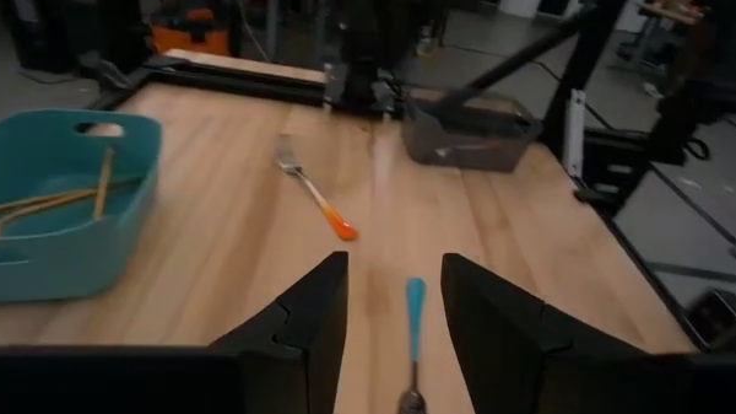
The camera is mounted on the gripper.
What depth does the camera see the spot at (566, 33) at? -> Its depth is about 25.0 in.
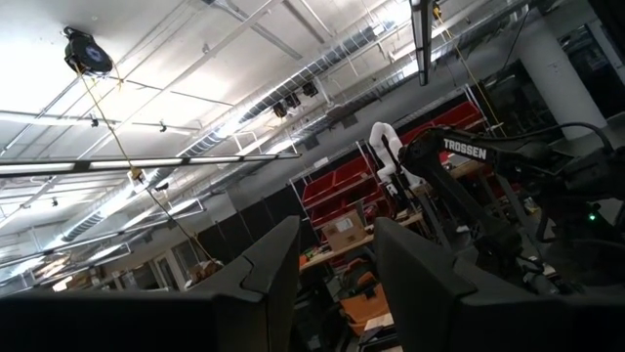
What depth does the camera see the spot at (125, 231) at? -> Its depth is about 198.5 in.
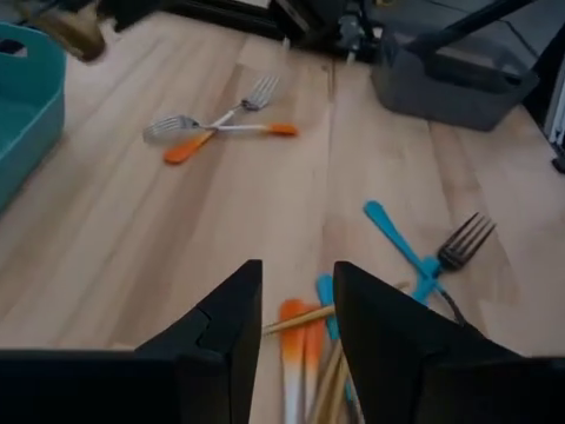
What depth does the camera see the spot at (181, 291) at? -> Its depth is about 10.6 in.
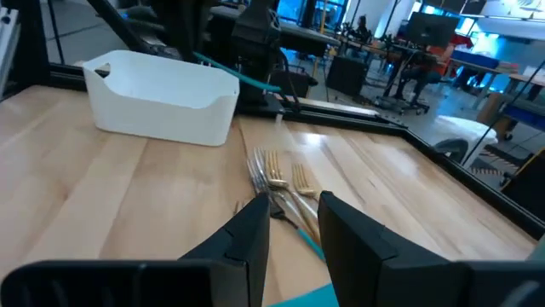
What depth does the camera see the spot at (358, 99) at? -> Its depth is about 159.4 in.
